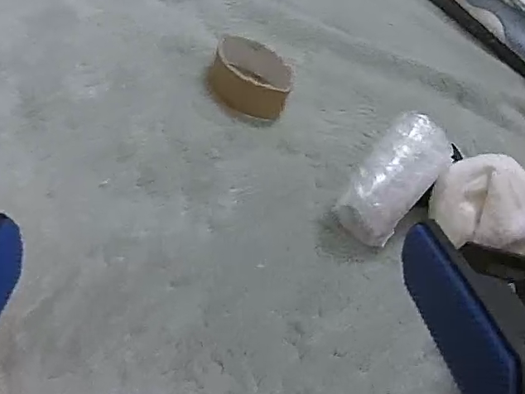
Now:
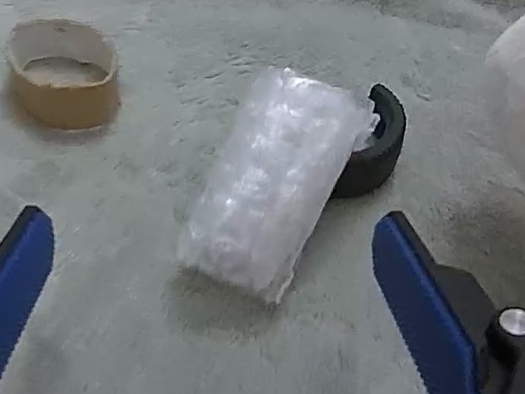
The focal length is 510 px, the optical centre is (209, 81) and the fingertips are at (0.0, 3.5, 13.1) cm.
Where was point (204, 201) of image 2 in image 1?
[364, 174]
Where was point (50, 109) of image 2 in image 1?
[240, 97]
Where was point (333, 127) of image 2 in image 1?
[441, 157]
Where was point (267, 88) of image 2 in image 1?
[411, 121]
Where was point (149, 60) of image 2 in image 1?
[302, 88]
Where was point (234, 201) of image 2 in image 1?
[385, 178]
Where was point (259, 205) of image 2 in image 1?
[398, 185]
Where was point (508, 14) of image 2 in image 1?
out of view
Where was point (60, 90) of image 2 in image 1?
[257, 86]
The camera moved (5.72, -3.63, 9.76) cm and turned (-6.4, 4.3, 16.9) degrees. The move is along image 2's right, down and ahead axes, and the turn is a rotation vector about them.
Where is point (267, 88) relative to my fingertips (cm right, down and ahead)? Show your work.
In image 1: (411, 121)
Lens distortion: too large to triangulate
Estimated depth ≈ 15.2 cm
Right of the camera = (x − centre x) × depth ÷ focal length = (267 − 209) × 15.2 ÷ 510 = 1.7 cm
Down from the camera = (y − centre y) × depth ÷ focal length = (88 − 81) × 15.2 ÷ 510 = 0.2 cm
From the fingertips = (right, down, depth) − fingertips = (1.7, 0.2, 15.2) − (0.0, 3.5, 13.1) = (1.7, -3.3, 2.1) cm
Between the fingers? no
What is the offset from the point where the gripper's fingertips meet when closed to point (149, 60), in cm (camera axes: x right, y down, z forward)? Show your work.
In image 1: (302, 88)
Lens distortion: small
Without the rotation = (302, 88) rotated by (6.4, -4.3, -16.9) degrees = (254, 10)
Parallax in x = 254 − 149 = 105 px
Pixels from centre = 254 − 209 = 45 px
Depth = (focal length × move right − pixels from centre × move ahead) ÷ parallax = (510 × 5.72 − 45 × 9.76) ÷ 105 = (2917.2 − 439.2) ÷ 105 = 2478 ÷ 105 = 23.6 cm
Right of the camera = (x − centre x) × depth ÷ focal length = (149 − 209) × 23.6 ÷ 510 = -2.8 cm
Down from the camera = (y − centre y) × depth ÷ focal length = (60 − 81) × 23.6 ÷ 510 = -1.0 cm
From the fingertips = (right, down, depth) − fingertips = (-2.8, -1.0, 23.6) − (0.0, 3.5, 13.1) = (-2.8, -4.5, 10.5) cm
Between the fingers? no
